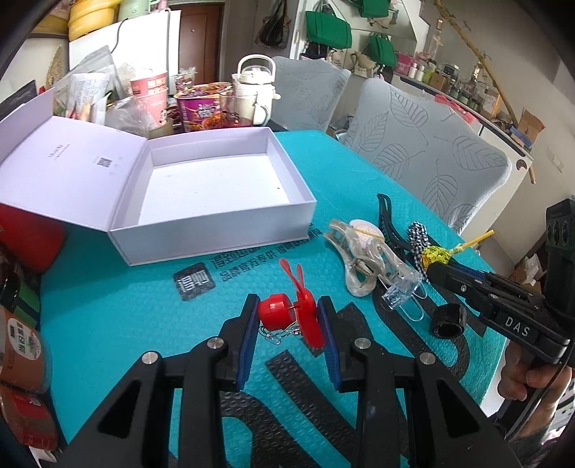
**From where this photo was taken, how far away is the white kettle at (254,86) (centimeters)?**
The depth is 43.6cm.

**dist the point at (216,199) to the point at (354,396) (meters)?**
I'd say 0.290m.

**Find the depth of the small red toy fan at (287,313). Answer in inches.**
It's about 4.2in away.

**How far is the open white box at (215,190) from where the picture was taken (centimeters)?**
Close to 30.8cm.

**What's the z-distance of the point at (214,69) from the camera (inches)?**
About 107.6in.

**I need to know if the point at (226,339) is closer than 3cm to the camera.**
No.

